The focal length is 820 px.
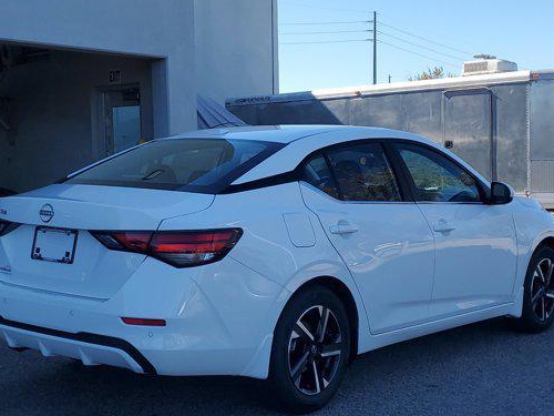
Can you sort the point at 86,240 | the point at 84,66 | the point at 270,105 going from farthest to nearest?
the point at 270,105, the point at 84,66, the point at 86,240

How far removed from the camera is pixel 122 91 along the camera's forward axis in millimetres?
12988

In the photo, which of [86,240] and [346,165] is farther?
[346,165]

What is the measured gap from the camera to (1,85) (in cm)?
1435

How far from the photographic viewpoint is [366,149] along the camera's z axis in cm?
526

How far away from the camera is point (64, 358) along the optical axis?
18.2 ft

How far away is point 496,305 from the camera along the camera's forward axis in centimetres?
597

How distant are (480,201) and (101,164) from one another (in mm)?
2688

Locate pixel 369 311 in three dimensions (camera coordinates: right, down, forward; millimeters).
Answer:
(545, 607, 4817)

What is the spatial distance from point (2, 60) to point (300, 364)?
436 inches

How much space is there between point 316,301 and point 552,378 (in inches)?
72.8

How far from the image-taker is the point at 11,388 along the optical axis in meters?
4.96

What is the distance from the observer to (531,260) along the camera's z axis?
250 inches

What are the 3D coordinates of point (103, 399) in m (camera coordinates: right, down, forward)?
(-1.02, 1.13, 4.78)

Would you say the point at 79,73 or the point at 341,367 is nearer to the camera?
the point at 341,367

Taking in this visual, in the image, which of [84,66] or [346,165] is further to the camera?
[84,66]

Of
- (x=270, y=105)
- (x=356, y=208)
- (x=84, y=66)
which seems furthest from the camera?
(x=270, y=105)

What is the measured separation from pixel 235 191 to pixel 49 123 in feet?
34.0

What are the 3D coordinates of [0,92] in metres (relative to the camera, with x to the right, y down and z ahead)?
(-4.89, -2.04, 14.37)

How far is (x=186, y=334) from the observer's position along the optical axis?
153 inches

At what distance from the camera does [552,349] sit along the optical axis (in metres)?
6.03

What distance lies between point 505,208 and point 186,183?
273cm

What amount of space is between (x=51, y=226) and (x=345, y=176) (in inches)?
69.4
